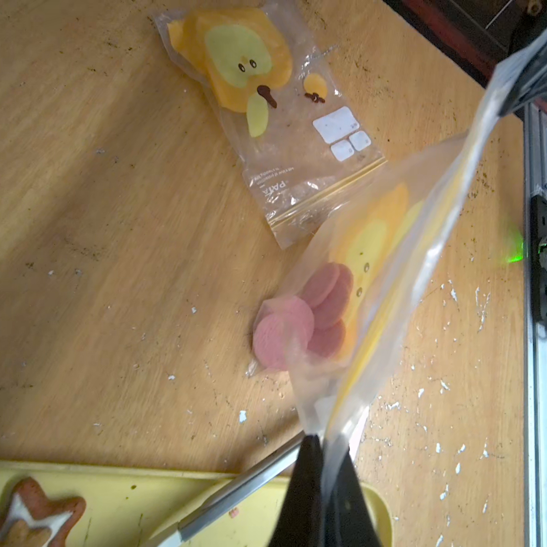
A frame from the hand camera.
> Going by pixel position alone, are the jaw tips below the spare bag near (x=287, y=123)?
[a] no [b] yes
b
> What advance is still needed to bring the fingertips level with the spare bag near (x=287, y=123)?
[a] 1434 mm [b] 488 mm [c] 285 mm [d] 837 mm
c
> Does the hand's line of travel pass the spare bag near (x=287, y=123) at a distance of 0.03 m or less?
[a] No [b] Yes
a
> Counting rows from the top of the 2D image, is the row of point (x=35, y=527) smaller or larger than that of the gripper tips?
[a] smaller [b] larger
b
